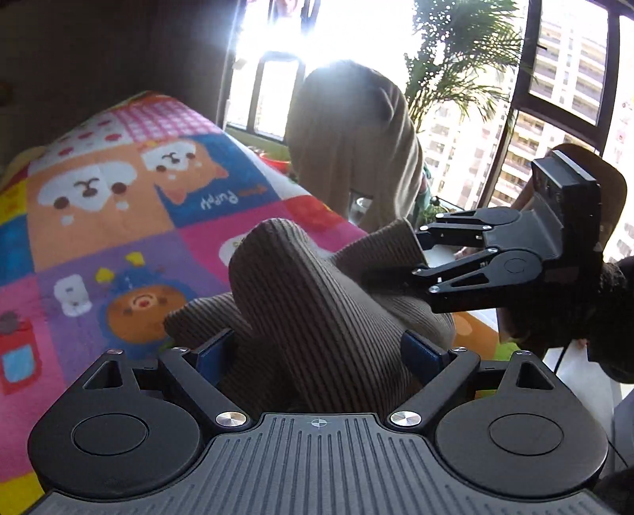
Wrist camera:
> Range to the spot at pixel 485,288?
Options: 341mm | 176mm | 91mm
176mm
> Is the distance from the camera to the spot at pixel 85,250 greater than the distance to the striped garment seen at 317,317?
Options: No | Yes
Yes
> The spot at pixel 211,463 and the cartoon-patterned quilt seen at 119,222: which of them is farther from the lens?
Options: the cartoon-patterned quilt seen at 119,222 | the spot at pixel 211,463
the cartoon-patterned quilt seen at 119,222
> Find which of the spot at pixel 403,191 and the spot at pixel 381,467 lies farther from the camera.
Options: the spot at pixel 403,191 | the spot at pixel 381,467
the spot at pixel 403,191
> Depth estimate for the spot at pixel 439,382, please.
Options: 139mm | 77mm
77mm
